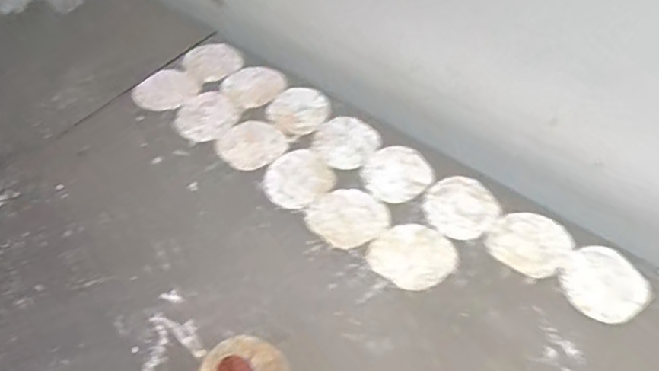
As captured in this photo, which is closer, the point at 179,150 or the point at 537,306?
the point at 537,306

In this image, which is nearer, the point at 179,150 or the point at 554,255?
the point at 554,255

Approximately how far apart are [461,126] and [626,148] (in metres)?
0.17

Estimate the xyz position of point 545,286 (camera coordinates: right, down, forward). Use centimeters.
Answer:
(22.4, 10.5, 63.1)

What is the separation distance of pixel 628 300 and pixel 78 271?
1.900 feet

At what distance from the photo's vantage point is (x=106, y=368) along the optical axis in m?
0.57

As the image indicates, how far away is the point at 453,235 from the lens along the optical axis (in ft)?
2.21

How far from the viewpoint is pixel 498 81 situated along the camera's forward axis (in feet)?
2.24

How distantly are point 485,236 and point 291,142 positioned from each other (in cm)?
26.4

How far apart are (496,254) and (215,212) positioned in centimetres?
32.0

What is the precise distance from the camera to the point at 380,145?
29.89 inches

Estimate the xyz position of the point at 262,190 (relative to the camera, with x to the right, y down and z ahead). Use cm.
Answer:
(-8.1, 0.6, 70.7)

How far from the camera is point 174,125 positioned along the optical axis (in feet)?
2.57

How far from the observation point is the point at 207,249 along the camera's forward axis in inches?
25.89

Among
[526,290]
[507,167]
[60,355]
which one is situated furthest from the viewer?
[507,167]

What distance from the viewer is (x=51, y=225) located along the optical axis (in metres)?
0.68

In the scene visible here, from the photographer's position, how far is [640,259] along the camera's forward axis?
2.151 feet

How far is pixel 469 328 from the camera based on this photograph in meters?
0.60

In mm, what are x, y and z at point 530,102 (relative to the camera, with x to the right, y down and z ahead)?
(223, -92, 671)

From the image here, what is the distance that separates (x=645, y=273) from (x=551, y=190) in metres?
0.13

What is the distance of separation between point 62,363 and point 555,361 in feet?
1.55

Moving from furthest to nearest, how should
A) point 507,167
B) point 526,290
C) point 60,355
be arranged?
point 507,167 → point 526,290 → point 60,355
